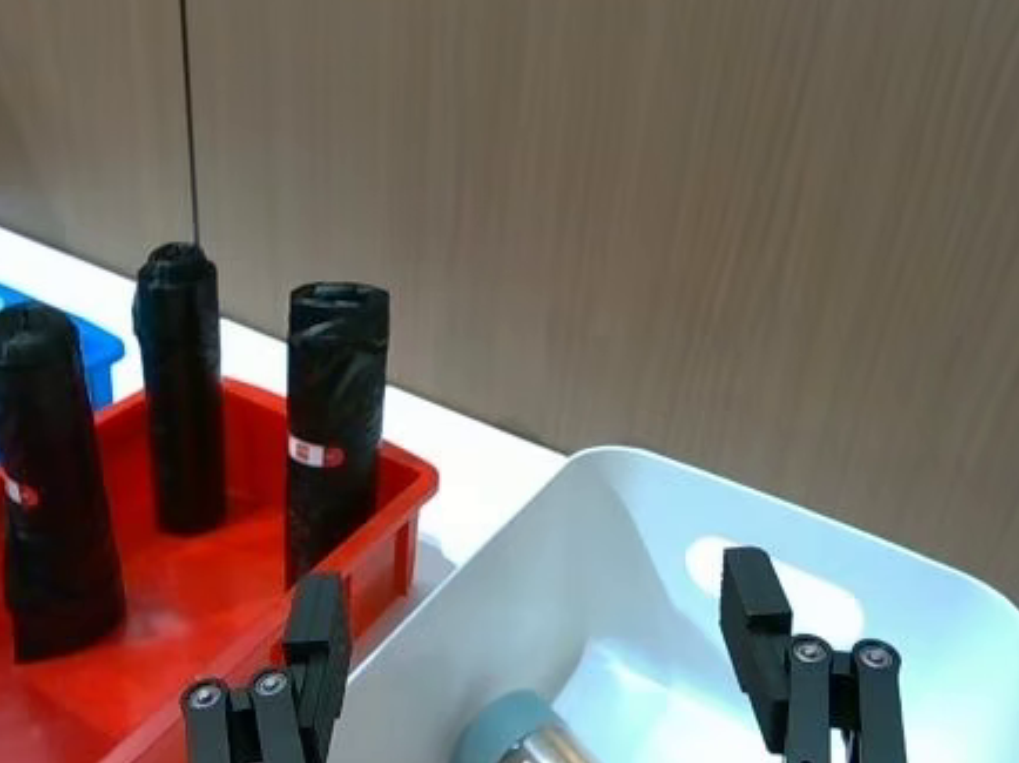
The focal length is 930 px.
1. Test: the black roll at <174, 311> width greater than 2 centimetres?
yes
